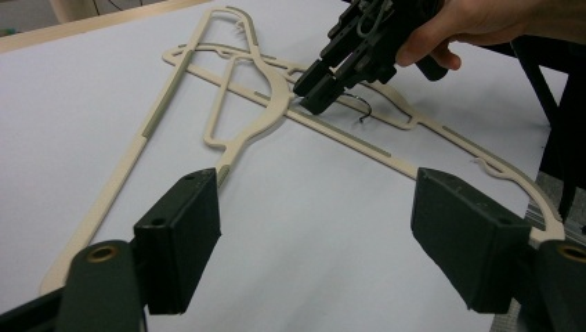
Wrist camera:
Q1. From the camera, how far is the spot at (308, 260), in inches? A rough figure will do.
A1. about 8 in

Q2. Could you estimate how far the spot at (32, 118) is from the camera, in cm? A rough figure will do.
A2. about 26 cm

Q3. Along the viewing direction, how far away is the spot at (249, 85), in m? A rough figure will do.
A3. about 0.33 m

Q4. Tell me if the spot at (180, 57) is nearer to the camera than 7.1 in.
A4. nope

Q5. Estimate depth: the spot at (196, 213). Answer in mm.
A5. about 81 mm

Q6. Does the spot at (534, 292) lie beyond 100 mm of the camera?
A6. nope

